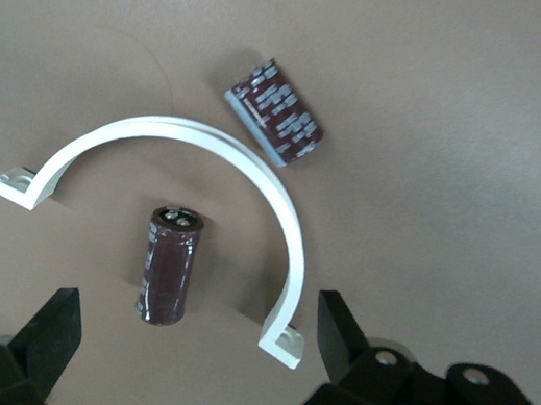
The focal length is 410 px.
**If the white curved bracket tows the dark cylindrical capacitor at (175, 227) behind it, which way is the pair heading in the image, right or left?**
left

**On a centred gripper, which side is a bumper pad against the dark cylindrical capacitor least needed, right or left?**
right

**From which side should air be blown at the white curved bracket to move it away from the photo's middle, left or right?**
right

